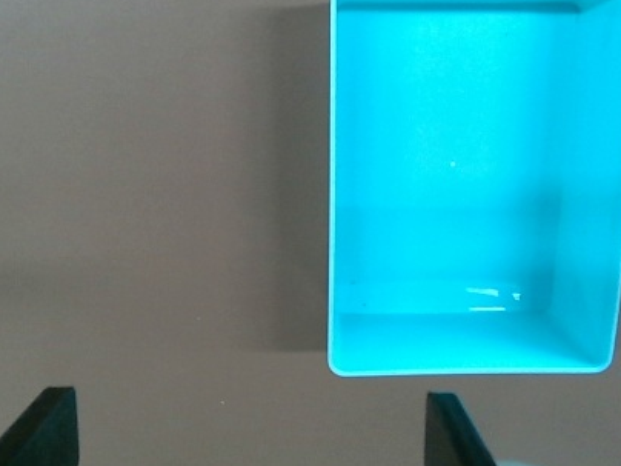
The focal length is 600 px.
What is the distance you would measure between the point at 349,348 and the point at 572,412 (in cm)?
27.7

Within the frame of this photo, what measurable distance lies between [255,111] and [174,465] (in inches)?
15.19

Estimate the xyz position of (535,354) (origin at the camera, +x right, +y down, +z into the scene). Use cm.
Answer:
(19.7, 10.6, 53.5)

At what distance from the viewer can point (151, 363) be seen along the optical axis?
2.017 feet

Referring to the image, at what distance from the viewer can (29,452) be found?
0.125 m

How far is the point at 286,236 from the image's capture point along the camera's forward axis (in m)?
0.581

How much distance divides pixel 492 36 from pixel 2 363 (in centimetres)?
58.1

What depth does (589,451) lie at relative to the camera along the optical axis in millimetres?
659

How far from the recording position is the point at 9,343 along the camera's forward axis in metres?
0.604

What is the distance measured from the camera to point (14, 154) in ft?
1.806

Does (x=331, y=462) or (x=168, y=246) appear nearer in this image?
(x=168, y=246)

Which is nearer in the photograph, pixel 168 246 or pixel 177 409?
pixel 168 246

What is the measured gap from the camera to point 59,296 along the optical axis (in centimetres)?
59.1

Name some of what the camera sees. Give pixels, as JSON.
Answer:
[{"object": "empty bin", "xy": [337, 171]}]

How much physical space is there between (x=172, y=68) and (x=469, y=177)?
0.297m

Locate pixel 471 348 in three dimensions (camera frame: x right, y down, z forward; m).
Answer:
(0.143, 0.102, 0.544)

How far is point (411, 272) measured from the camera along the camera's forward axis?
596 mm

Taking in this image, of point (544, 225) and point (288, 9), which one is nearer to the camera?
point (288, 9)
